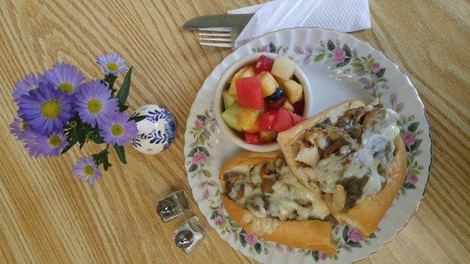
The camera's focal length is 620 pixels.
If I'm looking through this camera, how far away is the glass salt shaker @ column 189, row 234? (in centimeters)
70.7 cm.

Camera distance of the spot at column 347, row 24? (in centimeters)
69.7 cm.

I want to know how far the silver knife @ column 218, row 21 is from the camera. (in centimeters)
70.4 cm.

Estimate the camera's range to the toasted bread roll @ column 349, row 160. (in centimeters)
62.2 cm.

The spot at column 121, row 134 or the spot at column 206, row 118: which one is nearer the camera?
The spot at column 121, row 134.

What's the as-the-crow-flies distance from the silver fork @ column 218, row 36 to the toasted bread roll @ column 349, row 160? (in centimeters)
21.4 cm.

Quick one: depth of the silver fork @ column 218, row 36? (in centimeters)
71.5 cm.

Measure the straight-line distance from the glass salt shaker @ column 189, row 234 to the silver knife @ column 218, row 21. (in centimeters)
24.5 cm.

